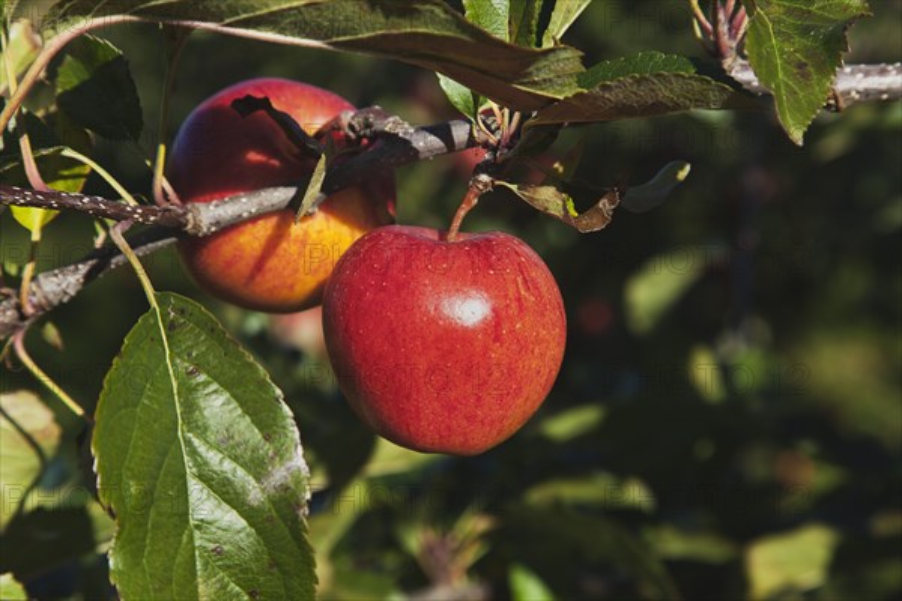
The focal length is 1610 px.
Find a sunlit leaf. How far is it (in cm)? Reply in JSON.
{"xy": [99, 89], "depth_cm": 52.4}
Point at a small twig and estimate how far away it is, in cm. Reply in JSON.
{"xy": [42, 376], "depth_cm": 50.6}
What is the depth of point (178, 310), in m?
0.483
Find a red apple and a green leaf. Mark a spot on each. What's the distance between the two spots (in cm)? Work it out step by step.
Red apple: at (444, 337), depth: about 46.7 cm
Green leaf: at (638, 90), depth: about 43.4 cm
Difference across the image: about 8.5 cm
Depth difference = 46.7 - 43.4 = 3.3 cm
Total distance = sqrt(difference across the image^2 + depth difference^2) = sqrt(8.5^2 + 3.3^2) = 9.1 cm
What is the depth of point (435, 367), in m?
0.471
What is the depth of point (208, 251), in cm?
52.5
